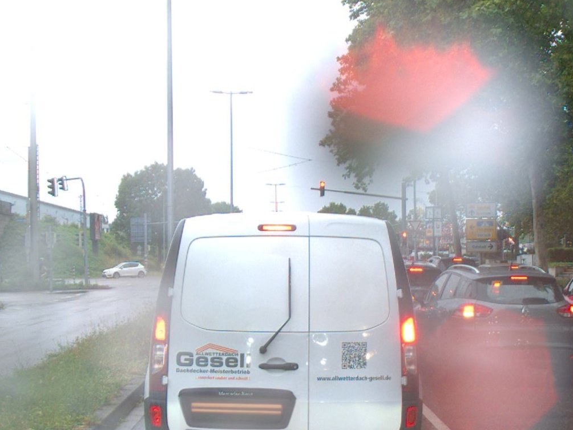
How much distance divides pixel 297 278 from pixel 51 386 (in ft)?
12.8

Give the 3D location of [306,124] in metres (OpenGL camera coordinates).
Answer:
(0.12, 0.52, -5.56)

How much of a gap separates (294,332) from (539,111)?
25265mm

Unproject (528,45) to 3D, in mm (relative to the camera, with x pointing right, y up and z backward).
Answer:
(4942, 3276, -18869)

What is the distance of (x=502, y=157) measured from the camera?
106 ft

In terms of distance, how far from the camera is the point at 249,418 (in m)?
5.39

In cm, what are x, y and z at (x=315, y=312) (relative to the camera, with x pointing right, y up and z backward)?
(17, -55, -547)

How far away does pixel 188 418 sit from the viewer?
5406 mm

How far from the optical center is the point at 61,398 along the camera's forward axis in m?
7.85

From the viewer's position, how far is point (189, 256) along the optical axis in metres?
5.54

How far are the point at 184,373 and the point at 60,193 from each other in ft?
188

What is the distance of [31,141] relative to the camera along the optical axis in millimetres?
52772

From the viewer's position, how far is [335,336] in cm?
546

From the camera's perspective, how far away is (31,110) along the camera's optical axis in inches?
2084

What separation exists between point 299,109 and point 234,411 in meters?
1.75

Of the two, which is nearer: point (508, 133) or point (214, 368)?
point (214, 368)

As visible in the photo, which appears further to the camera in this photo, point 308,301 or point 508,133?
point 508,133

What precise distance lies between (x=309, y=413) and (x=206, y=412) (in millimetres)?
608

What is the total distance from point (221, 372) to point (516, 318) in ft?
22.1

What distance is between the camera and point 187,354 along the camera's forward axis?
547 centimetres
